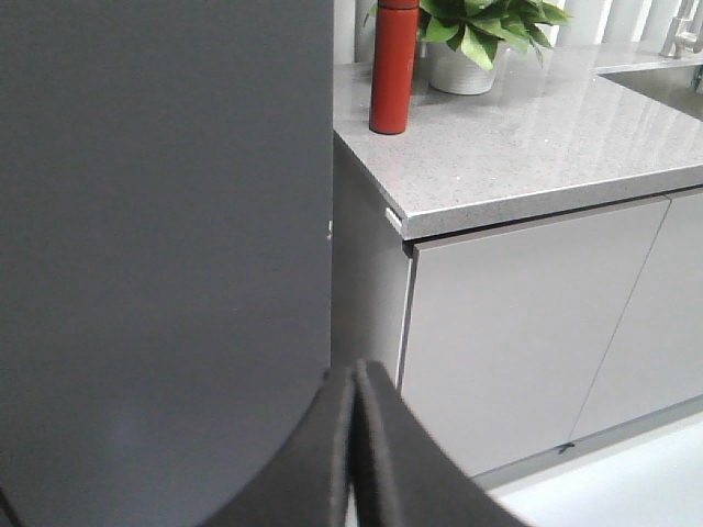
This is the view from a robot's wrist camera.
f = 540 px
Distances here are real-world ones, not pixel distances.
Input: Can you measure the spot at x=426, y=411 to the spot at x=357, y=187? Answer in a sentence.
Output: The actual distance between the spot at x=426, y=411 and the spot at x=357, y=187 is close to 0.436 metres.
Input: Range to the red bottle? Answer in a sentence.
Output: The distance between the lens and the red bottle is 0.842 metres.
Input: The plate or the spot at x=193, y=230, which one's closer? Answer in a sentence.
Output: I don't see a plate.
